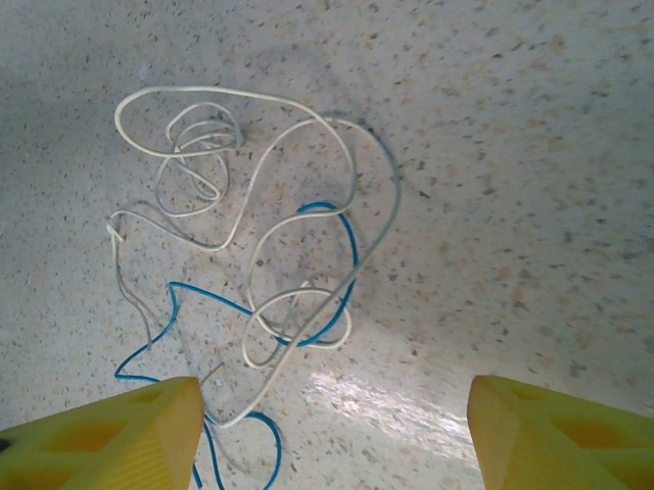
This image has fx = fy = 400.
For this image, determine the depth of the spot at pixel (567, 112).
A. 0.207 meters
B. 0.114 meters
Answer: B. 0.114 meters
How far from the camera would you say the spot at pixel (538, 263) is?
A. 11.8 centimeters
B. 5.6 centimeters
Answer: A. 11.8 centimeters
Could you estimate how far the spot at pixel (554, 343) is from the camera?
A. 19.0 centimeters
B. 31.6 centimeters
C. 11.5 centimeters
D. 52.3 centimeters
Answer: C. 11.5 centimeters
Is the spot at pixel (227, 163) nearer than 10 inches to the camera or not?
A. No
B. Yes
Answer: B. Yes
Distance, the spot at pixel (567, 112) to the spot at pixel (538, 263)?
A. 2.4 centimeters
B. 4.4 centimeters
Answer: B. 4.4 centimeters
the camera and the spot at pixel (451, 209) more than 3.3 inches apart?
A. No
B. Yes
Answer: B. Yes
